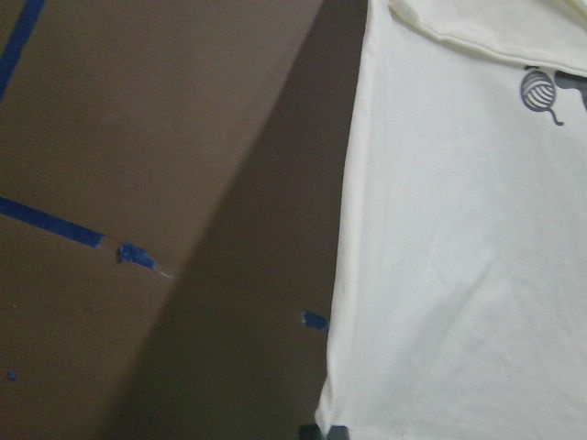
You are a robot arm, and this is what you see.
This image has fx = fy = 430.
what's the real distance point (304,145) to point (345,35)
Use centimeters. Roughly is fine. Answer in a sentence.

In the real scene, point (304,145) and point (345,35) are separated by 8 centimetres, point to point.

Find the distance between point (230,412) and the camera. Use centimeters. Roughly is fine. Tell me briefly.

The photo places point (230,412) at a depth of 29 centimetres.

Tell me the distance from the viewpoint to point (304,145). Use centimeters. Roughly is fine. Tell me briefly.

The camera is separated from point (304,145) by 29 centimetres.

